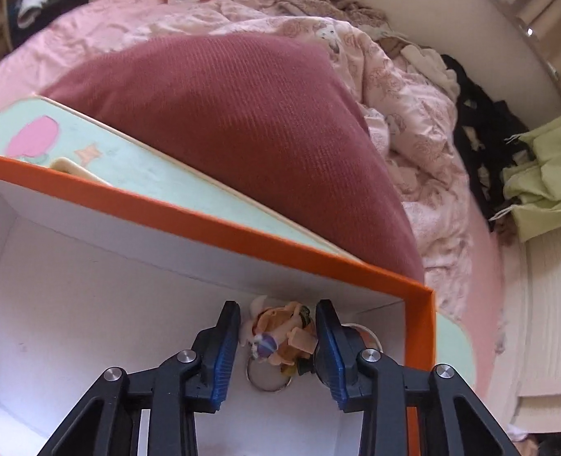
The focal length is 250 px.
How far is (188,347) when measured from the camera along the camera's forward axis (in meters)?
0.107

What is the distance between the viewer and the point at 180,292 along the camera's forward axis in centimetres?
11.6

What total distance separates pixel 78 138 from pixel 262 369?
19.7cm

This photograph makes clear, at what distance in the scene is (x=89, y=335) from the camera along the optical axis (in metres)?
0.090

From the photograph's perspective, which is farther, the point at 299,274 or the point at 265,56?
the point at 265,56

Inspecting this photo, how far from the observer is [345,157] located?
17.3cm

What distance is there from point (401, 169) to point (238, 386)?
46.2 centimetres

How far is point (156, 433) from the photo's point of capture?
0.039 meters

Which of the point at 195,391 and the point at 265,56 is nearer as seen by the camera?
the point at 195,391

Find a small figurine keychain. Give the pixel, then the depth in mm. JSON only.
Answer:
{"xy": [282, 334], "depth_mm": 108}

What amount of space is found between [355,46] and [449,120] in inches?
10.21

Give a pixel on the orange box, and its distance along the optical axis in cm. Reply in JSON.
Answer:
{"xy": [203, 227], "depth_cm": 7.8}

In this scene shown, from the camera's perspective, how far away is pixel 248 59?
0.164 m

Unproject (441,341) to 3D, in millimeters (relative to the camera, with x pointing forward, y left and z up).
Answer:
(175, -145, -98)

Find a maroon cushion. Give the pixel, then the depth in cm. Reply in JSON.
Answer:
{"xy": [236, 128], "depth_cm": 15.1}

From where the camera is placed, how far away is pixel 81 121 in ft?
0.452

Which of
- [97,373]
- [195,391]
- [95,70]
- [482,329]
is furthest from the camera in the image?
[482,329]

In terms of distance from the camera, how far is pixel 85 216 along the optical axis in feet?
0.264

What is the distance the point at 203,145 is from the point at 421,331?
0.162 metres

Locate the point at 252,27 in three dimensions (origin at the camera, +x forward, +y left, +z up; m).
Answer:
(0.304, 0.043, 0.318)
